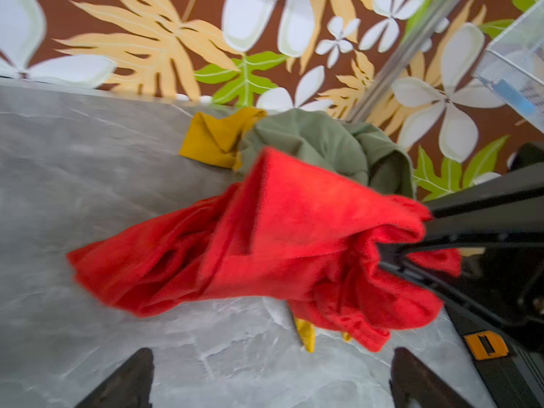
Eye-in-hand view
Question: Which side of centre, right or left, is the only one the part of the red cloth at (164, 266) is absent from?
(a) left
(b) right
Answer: b

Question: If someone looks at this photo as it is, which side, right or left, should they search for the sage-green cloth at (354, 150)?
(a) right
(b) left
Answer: a

